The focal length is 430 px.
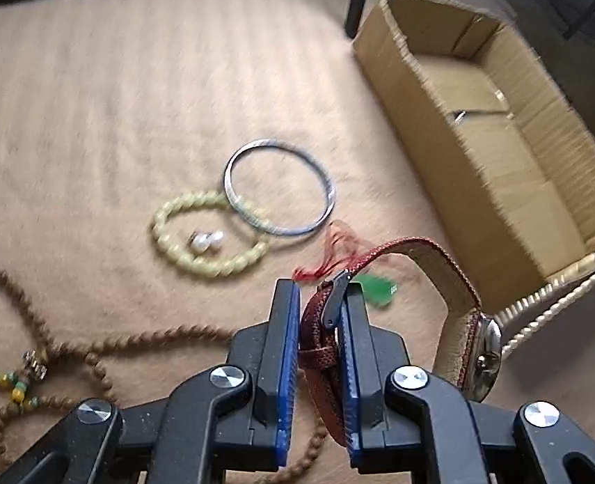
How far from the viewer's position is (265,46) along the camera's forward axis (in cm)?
31.9

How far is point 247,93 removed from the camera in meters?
0.292

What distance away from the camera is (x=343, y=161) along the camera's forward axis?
29.1cm

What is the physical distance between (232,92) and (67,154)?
123mm

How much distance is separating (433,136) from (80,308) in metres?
0.238

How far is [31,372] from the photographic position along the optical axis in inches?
6.58

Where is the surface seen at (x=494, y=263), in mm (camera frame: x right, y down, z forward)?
(122, 16, 248)

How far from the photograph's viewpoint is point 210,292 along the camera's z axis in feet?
0.739

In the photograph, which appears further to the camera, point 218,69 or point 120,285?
point 218,69

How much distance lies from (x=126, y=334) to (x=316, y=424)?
0.349 feet

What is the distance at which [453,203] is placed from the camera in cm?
27.2

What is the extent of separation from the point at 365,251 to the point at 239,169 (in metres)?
0.093

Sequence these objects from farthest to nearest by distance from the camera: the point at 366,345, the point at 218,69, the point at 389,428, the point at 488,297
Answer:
the point at 218,69
the point at 488,297
the point at 366,345
the point at 389,428

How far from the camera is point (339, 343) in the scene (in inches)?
4.06

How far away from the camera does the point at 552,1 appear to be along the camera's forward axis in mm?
1561

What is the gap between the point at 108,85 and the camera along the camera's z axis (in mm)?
256

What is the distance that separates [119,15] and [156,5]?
1.39 inches

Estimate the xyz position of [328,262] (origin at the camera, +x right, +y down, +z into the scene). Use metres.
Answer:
(0.018, 0.012, 0.252)

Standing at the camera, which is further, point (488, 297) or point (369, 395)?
point (488, 297)

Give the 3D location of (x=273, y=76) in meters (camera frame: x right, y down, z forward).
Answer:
(-0.019, -0.124, 0.306)

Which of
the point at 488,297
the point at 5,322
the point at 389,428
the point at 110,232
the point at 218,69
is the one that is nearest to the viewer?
the point at 389,428

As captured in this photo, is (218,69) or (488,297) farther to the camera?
(218,69)

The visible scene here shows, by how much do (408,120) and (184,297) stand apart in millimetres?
196
